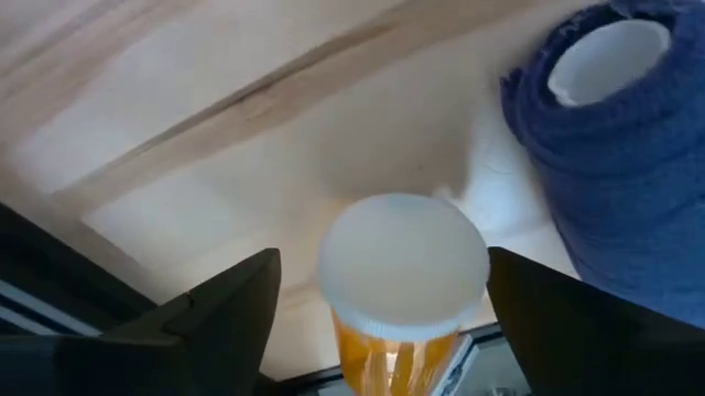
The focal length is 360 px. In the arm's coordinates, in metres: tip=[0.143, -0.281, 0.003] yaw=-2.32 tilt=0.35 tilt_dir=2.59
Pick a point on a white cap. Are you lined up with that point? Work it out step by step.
White cap: pixel (403, 288)
Where the gripper would land: (387, 263)
Gap right in the picture ≈ 0.001 m
Gap up in the picture ≈ 0.009 m (as if seen from straight overhead; perspective puts the point's pixel below the landing spot)
Picture right, in the arm's axes = (cos(yaw), sin(yaw)) = (cos(-2.32), sin(-2.32)) = (-0.681, -0.732)
Picture up, in the arm's axes = (-sin(yaw), cos(yaw)) = (0.732, -0.681)
Move = gap right × picture right + gap up × picture up = 0.001 × (-0.681, -0.732) + 0.009 × (0.732, -0.681) = (0.006, -0.007) m
Target = tip + move = (0.143, -0.281) + (0.006, -0.007) = (0.149, -0.288) m
Length of the move = √(0.006² + (-0.007)²) = 0.009 m
Lined up (within 0.02 m)? 0.009 < 0.02, so yes
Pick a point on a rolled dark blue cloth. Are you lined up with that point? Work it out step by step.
Rolled dark blue cloth: pixel (617, 154)
Where the gripper would land: (387, 263)
Gap right in the picture ≈ 0.048 m
Gap up in the picture ≈ 0.042 m
Picture right, in the arm's axes = (cos(yaw), sin(yaw)) = (cos(-2.32), sin(-2.32)) = (-0.681, -0.732)
Picture up, in the arm's axes = (-sin(yaw), cos(yaw)) = (0.732, -0.681)
Move = gap right × picture right + gap up × picture up = 0.048 × (-0.681, -0.732) + 0.042 × (0.732, -0.681) = (-0.002, -0.064) m
Target = tip + move = (0.143, -0.281) + (-0.002, -0.064) = (0.141, -0.345) m
Length of the move = √((-0.002)² + (-0.064)²) = 0.064 m
Lined up (within 0.02 m)? 0.064 ≥ 0.02, so no
